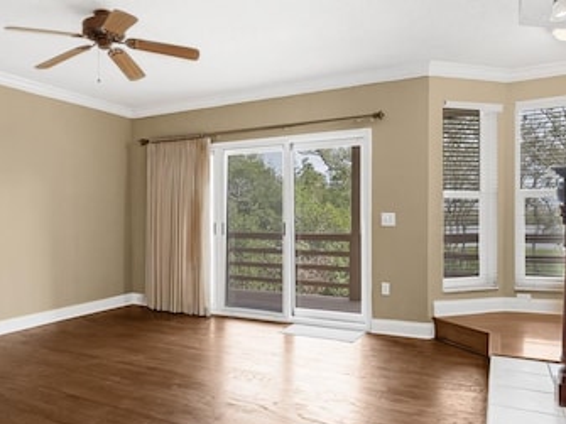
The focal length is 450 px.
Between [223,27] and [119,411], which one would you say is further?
[223,27]

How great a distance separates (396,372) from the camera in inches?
140

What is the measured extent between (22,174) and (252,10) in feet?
10.2

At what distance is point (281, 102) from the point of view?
17.0 feet

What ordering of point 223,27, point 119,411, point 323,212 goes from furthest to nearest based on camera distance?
point 323,212 > point 223,27 > point 119,411

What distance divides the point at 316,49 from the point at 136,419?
128 inches

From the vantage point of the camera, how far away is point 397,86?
15.2 feet

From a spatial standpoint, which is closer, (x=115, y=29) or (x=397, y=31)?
(x=115, y=29)

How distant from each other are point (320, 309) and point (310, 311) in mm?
117

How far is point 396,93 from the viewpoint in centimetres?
465

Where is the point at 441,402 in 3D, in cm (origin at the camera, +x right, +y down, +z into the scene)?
(100, 122, 300)

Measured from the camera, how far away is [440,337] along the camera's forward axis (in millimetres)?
4465

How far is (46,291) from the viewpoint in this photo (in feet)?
15.9

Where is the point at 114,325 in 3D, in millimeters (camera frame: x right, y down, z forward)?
(-1892, 1256, 4867)

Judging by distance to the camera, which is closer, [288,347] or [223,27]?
[223,27]

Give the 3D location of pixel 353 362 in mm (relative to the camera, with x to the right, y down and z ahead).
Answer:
(563, 1236, 3797)

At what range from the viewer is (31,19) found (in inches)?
125

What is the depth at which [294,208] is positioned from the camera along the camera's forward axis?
5195 mm

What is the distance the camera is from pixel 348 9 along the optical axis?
3.25 metres

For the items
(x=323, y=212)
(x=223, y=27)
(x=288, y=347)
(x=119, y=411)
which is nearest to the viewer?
(x=119, y=411)

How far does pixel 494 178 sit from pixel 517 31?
5.02ft

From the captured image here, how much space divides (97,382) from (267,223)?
8.85ft

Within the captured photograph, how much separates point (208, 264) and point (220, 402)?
2.68 meters
